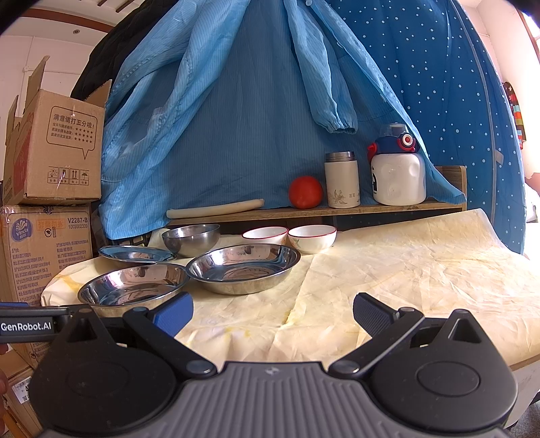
### I'd like to know the width of the tomato near (305, 192). Give it in m.
About 0.071 m

### What's the camera's distance to the white bottle near (398, 172) (m)?
About 0.399 m

### Compute the norm of the vector from the steel bowl near (191, 238) to the table near (422, 266). Give it in m.
About 0.389 m

### How far apart, point to point, are the flask near (342, 180) and the back shelf near (388, 208) (m)?
About 0.104 m

### Identify whichever of the tomato near (305, 192) and the table near (422, 266) lies farther from the camera.
The tomato

### Depth reading at the rolling pin near (216, 208) (m)?
About 0.540 m

